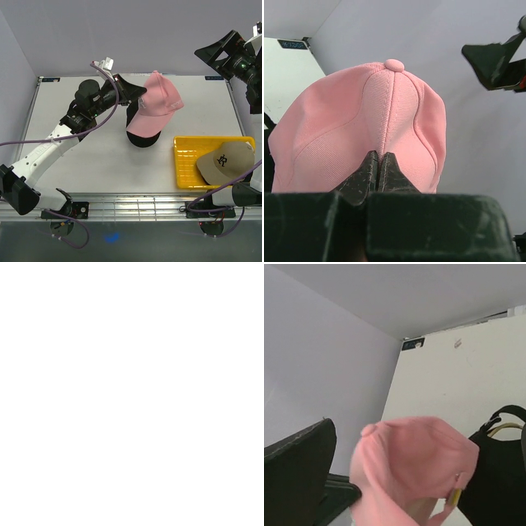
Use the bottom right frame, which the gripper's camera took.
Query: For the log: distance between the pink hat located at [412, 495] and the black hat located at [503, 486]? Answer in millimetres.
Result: 130 mm or so.
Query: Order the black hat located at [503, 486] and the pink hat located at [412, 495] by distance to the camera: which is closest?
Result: That would be the pink hat.
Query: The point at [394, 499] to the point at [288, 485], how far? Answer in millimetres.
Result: Somewhere around 191 mm.
